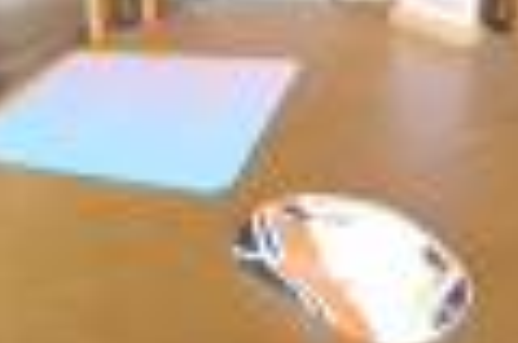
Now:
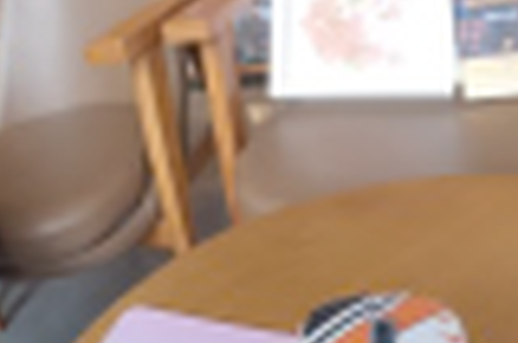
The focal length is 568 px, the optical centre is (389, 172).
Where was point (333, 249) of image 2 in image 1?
[216, 29]
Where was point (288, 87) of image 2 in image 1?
out of view
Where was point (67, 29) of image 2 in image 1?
out of view
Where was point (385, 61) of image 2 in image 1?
out of view
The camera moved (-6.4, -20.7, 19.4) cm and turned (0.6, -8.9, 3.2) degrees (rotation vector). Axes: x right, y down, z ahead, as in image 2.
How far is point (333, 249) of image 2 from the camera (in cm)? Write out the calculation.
Match in image 1: (216, 29)
Lens distortion: too large to triangulate
Estimated depth ~ 43.7 cm
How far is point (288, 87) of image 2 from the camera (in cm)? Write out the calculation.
Match in image 1: out of view, so can't triangulate
Estimated depth ~ 88.0 cm
